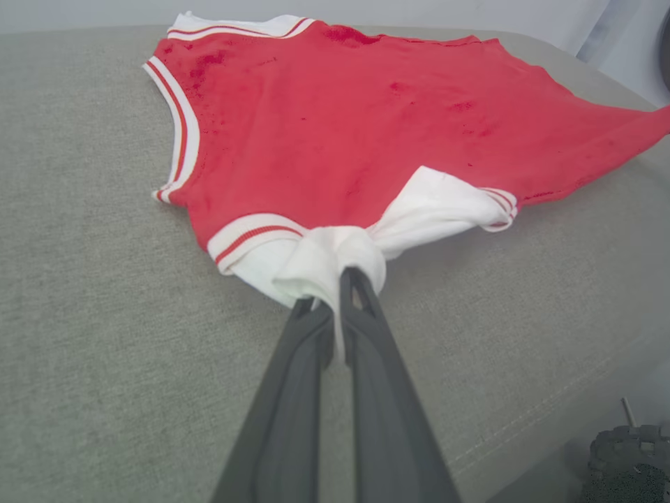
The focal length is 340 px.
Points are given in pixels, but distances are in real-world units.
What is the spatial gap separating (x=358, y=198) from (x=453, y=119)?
0.142 meters

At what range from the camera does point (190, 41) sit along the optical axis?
0.975 feet

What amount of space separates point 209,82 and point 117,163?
107mm

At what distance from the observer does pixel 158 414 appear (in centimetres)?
14.6

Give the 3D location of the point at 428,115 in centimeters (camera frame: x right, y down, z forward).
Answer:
(7.9, -11.6, 28.4)

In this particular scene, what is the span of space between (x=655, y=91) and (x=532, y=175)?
950mm

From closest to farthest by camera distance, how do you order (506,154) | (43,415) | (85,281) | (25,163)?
1. (43,415)
2. (85,281)
3. (25,163)
4. (506,154)

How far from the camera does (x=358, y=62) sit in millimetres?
330

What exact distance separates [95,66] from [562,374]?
410mm

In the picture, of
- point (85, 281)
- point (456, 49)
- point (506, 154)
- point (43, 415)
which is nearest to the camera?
point (43, 415)

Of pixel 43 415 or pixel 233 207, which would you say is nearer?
pixel 43 415

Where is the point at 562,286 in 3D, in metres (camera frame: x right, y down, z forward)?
(0.152, 0.024, 0.220)

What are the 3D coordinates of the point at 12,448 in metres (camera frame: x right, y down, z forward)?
(-0.125, 0.076, 0.130)

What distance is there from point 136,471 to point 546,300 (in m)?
0.233

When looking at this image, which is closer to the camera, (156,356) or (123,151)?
(156,356)

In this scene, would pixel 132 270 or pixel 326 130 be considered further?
pixel 326 130

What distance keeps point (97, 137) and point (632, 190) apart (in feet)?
1.428

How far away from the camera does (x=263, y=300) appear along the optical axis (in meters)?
0.179

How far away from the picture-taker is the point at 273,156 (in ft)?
0.717

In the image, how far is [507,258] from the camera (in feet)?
0.735

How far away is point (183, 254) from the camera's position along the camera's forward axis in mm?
184

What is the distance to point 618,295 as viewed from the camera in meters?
0.224

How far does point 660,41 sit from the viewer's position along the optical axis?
75.7cm
